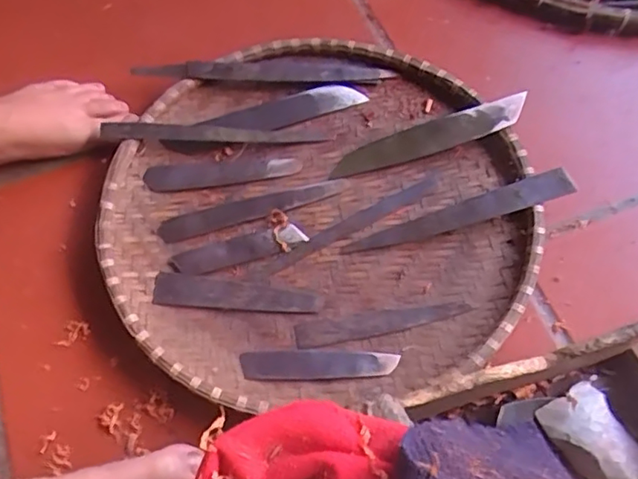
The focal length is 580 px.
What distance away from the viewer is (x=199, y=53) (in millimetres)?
519

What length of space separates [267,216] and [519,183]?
0.20 meters

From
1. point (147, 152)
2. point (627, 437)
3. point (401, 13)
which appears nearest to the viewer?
point (627, 437)

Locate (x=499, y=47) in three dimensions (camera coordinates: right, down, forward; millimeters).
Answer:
(159, -170, 514)

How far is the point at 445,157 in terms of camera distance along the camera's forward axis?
49.2cm

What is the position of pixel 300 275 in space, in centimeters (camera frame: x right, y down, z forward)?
(-1.5, 2.8, 45.7)

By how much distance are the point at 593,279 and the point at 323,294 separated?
0.21m

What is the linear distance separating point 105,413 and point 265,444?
0.20 m

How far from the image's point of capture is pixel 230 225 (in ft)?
1.56

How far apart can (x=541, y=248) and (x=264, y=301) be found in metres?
0.21

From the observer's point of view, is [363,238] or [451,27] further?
[451,27]

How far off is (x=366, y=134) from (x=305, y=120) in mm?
56

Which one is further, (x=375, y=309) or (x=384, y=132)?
(x=384, y=132)

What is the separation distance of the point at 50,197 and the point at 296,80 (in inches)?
9.22

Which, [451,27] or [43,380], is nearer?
[43,380]

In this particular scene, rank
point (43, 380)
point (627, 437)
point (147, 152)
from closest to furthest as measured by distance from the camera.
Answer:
point (627, 437)
point (43, 380)
point (147, 152)

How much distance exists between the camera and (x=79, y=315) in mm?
449

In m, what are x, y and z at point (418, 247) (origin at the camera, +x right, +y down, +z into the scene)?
(0.079, 0.006, 0.464)

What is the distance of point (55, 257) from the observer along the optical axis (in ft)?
1.55

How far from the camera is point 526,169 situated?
1.532 ft

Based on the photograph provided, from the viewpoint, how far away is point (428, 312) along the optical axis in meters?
0.44

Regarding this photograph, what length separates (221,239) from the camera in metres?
0.47

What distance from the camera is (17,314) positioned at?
18.01 inches
